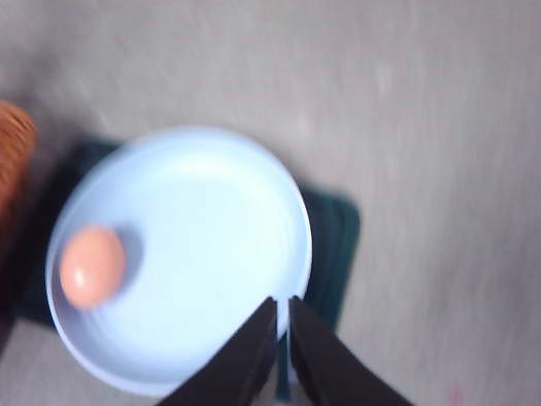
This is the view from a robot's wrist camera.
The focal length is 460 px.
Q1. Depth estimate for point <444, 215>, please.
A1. About 0.372 m from the camera.

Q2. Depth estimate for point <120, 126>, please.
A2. About 0.438 m from the camera.

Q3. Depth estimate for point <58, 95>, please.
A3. About 0.461 m from the camera.

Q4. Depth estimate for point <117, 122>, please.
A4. About 0.440 m from the camera.

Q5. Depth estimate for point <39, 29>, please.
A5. About 0.501 m from the camera.

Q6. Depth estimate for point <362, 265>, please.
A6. About 0.362 m from the camera.

